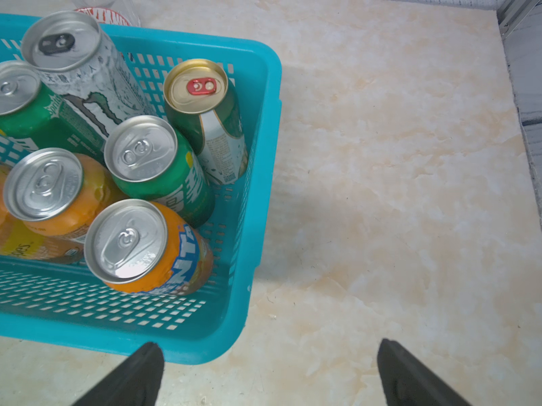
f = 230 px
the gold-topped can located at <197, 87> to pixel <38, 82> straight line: 128 mm.
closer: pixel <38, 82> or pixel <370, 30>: Pixel <38, 82>.
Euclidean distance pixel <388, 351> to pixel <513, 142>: 380 mm.
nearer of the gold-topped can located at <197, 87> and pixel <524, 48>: The gold-topped can located at <197, 87>.
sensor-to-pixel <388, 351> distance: 83 mm.
